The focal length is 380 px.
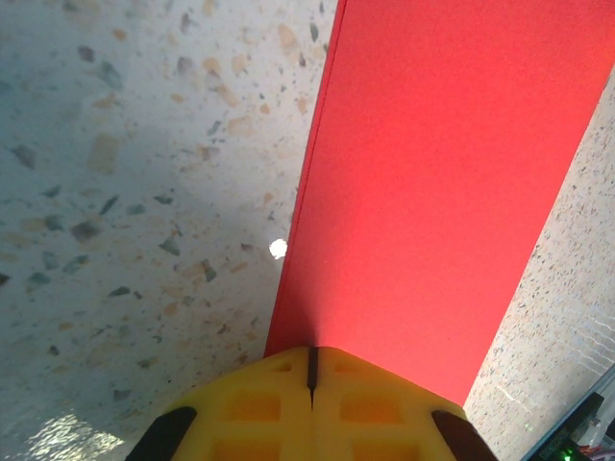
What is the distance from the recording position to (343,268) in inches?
3.38

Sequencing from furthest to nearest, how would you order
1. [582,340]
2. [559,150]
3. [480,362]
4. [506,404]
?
[582,340], [506,404], [480,362], [559,150]

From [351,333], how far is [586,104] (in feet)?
0.360

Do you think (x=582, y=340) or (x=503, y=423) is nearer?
(x=503, y=423)

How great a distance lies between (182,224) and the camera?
0.199ft

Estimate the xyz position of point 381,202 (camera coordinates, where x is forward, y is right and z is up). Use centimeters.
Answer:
(8.4, 1.7, 0.6)

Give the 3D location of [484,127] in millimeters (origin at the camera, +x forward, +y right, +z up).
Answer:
(95, 45, 26)

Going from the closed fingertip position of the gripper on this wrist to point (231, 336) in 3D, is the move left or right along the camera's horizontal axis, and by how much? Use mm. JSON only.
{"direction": "left", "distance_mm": 17}

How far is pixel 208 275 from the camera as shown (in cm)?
6.7

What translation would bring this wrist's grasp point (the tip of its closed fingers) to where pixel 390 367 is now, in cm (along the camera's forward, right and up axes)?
(2.5, 2.5, -0.9)

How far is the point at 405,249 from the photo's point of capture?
0.097 m

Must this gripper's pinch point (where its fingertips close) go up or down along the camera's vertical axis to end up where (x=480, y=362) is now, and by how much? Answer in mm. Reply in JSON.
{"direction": "down", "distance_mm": 24}

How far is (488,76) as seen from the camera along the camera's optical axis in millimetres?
88

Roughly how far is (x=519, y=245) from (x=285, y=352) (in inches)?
3.99

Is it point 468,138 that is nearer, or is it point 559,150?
point 468,138

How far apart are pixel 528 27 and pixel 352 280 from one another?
74 mm

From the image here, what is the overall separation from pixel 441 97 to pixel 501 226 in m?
0.060

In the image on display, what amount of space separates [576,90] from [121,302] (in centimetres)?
13.8

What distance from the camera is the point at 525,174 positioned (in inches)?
4.65

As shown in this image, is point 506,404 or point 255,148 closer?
point 255,148

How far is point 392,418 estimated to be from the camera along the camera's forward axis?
0.069 metres

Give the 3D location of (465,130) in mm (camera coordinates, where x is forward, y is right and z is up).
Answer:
(91, 39, 25)

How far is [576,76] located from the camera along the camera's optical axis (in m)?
0.111

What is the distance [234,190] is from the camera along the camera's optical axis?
2.51 inches

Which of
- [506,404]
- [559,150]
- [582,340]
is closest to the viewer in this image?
[559,150]

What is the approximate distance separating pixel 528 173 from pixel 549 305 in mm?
107

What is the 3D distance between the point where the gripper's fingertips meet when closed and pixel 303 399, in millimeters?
28
